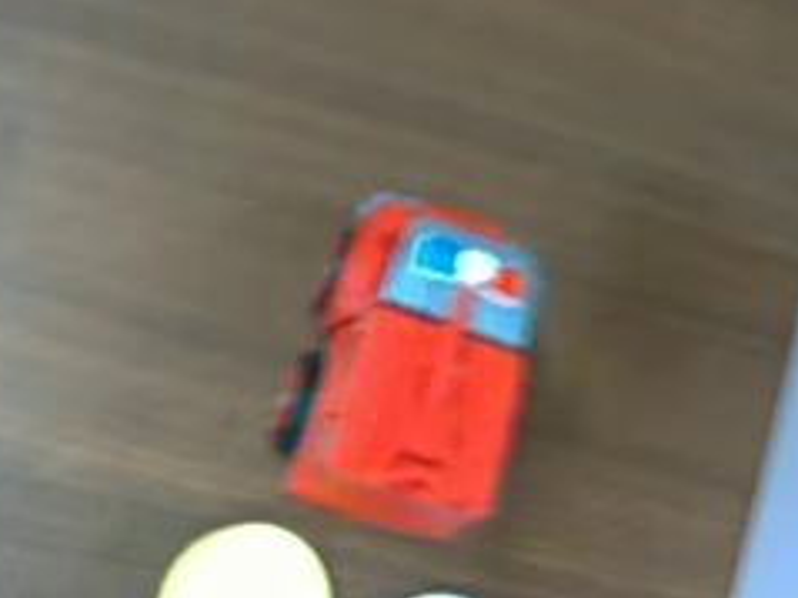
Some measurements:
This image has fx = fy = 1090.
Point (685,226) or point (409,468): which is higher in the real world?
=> Point (409,468)
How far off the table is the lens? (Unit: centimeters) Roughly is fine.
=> 33 cm
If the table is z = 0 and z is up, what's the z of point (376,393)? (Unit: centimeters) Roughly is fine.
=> 7 cm
